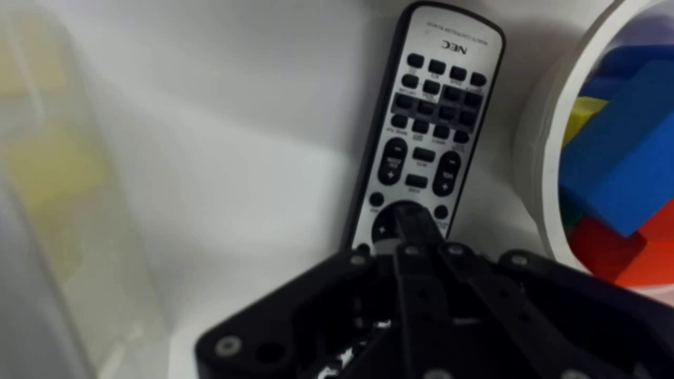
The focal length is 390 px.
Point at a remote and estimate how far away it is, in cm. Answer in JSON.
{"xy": [433, 145], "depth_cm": 17.6}
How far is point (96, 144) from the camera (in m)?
0.16
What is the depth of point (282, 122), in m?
0.18
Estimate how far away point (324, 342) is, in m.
0.11
